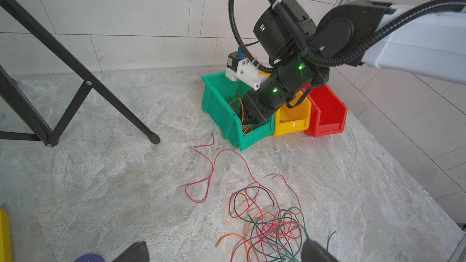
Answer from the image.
Q: How far must you still advance to be level with the yellow bin at x=289, y=124, in centimetres?
A: Roughly 36.7 centimetres.
Q: Is the yellow bin at x=289, y=124 located on the left relative to the gripper in this image?
A: No.
